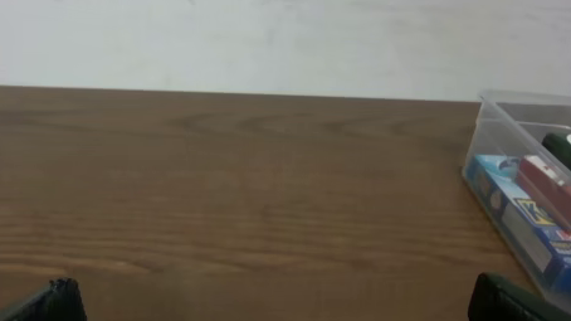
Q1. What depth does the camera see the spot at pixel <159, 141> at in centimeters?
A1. Around 48.0 cm.

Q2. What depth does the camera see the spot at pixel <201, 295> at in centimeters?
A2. Around 30.1 cm.

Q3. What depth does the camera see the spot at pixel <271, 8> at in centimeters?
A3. Around 56.4 cm.

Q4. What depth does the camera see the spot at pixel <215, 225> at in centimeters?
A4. Around 36.6 cm.

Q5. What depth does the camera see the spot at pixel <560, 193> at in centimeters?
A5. Around 35.6 cm.

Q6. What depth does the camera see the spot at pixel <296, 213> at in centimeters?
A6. Around 39.4 cm.

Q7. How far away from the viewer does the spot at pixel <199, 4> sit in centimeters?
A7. Around 54.9 cm.

